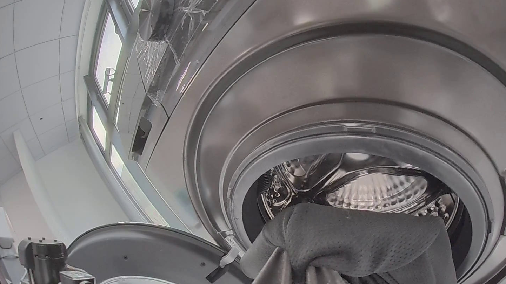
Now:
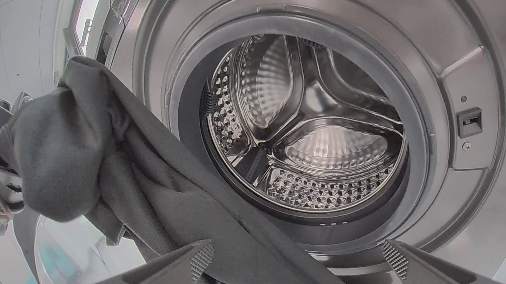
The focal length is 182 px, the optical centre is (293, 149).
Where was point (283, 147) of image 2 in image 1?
[324, 195]
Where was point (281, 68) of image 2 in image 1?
hidden
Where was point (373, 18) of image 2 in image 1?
[454, 134]
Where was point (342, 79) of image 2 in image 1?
hidden
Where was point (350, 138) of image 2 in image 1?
[392, 183]
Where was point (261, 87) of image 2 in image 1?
hidden
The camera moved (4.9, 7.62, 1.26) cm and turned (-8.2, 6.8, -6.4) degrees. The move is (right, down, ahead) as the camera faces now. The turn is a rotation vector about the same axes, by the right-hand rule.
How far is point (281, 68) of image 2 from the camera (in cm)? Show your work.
Match in image 1: hidden, so can't triangulate
Depth ≈ 43.1 cm
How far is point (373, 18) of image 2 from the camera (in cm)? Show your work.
Match in image 1: (454, 134)
Lens distortion: too large to triangulate
Depth ≈ 10.2 cm
